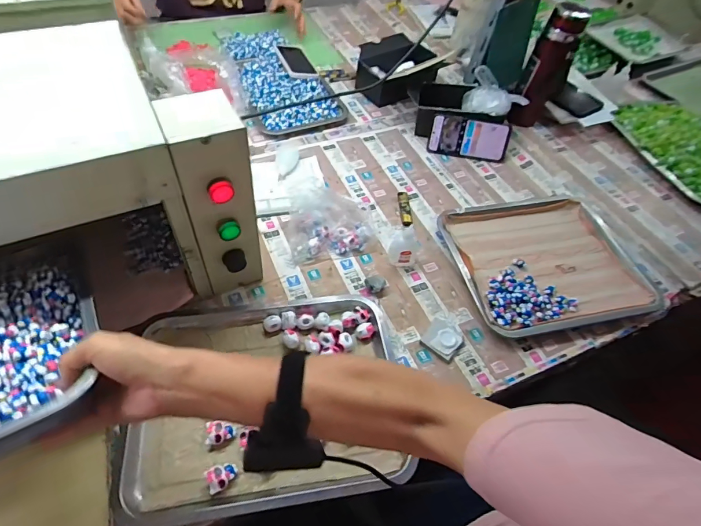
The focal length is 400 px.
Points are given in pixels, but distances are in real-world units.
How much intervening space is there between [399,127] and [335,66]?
10.64 inches

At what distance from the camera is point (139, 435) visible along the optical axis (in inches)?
18.11

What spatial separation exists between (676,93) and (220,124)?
1.077m

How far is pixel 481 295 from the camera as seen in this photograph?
2.083ft

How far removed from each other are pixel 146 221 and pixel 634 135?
0.875m

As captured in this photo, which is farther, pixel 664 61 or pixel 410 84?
pixel 664 61

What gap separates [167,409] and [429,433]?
207mm

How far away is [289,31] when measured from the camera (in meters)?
1.081

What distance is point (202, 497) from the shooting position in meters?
0.443

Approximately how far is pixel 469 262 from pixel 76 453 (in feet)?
1.948

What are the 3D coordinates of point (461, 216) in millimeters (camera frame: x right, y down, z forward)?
(199, -85, 739)

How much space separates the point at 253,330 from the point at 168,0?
106.3 centimetres

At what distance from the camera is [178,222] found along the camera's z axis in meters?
0.467

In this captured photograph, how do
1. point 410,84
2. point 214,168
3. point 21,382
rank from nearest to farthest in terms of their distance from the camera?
point 21,382
point 214,168
point 410,84

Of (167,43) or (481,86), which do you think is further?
(167,43)

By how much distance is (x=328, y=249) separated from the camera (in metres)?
0.679

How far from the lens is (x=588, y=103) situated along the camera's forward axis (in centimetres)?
83.4

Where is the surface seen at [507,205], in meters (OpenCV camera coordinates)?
(0.291, -0.107, 0.766)

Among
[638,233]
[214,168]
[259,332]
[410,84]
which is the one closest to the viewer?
[214,168]

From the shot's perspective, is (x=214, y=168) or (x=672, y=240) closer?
(x=214, y=168)

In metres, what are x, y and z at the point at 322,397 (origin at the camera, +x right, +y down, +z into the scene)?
(-0.023, 0.108, 0.321)

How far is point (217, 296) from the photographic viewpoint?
60.6 centimetres

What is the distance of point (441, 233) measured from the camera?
2.313 ft
